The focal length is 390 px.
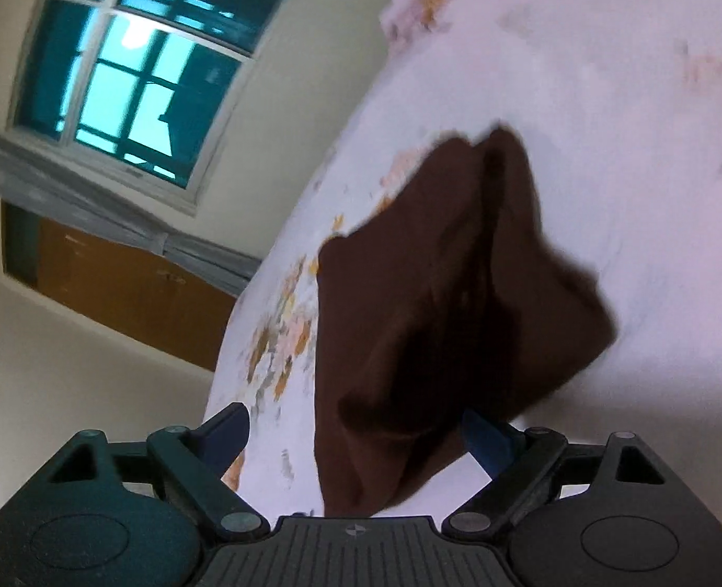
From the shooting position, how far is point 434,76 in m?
0.502

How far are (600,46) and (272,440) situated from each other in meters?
0.576

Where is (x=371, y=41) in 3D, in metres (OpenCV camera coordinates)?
(0.047, -1.084, 1.412)

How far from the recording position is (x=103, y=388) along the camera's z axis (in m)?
2.025

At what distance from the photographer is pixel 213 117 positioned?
165.6cm

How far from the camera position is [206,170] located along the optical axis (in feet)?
5.823

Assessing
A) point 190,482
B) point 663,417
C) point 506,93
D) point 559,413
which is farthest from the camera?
point 506,93

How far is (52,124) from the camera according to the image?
1.510 metres

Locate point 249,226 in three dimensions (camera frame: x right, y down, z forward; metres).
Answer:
(-0.582, -0.353, 1.957)

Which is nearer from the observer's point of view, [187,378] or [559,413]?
[559,413]

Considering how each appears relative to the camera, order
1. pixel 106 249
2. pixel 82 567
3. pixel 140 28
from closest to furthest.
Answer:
pixel 82 567
pixel 140 28
pixel 106 249

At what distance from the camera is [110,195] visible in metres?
1.750

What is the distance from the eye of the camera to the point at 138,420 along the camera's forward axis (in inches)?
80.22

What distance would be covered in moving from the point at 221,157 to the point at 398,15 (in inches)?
51.24

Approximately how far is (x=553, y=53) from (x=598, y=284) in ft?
0.765

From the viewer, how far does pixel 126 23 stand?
1295 millimetres

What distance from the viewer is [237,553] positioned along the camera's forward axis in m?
0.046

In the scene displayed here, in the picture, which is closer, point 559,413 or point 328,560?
point 328,560

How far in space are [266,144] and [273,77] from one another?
0.329 meters

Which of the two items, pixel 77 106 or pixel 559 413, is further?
pixel 77 106

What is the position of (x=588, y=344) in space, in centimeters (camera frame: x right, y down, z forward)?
(10.4, 2.2, 15.4)

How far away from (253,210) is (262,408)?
148.4cm

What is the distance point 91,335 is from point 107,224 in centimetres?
99.2
